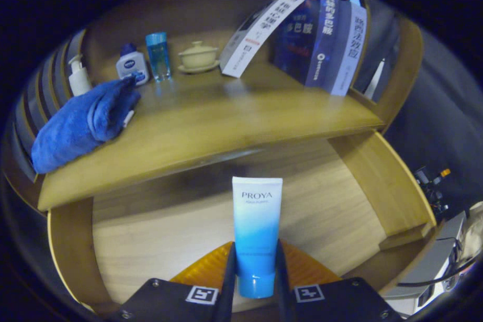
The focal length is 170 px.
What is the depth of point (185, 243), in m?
0.20
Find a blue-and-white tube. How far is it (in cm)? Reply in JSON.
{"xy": [257, 230], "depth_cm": 12.2}
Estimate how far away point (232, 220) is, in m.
0.22
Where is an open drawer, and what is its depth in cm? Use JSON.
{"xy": [316, 204], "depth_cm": 24.2}
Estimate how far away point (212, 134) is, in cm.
15.2
